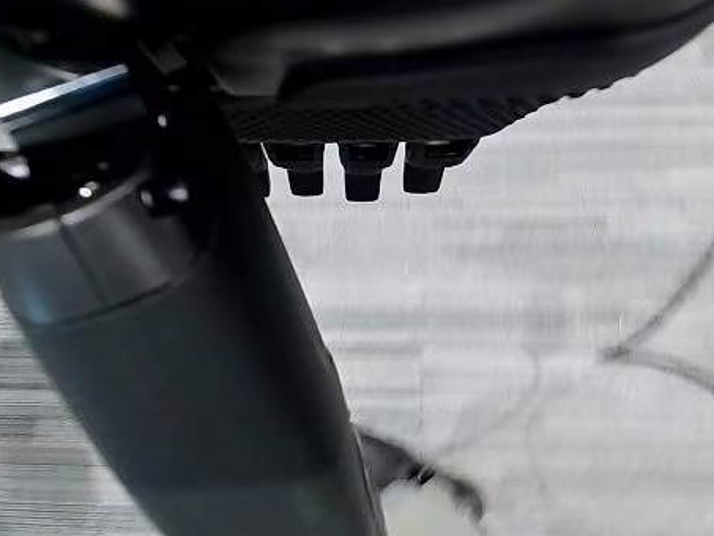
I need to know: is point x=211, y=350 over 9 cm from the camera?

No

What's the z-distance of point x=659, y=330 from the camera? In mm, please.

618 mm

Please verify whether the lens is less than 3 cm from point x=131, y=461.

No

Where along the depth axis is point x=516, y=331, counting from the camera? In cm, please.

62.6 cm

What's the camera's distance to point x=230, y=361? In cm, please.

6.2 cm

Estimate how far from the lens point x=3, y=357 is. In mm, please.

657 mm

